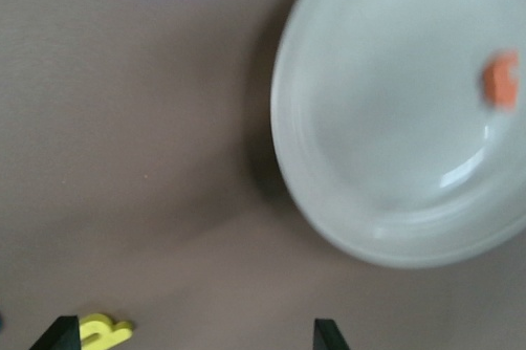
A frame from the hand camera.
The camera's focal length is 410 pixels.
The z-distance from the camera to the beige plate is 244 mm.
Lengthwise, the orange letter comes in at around 33 mm.
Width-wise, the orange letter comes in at 22 mm.
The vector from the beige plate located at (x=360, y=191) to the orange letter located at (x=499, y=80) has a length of 98 mm.
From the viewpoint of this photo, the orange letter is 227 mm away.
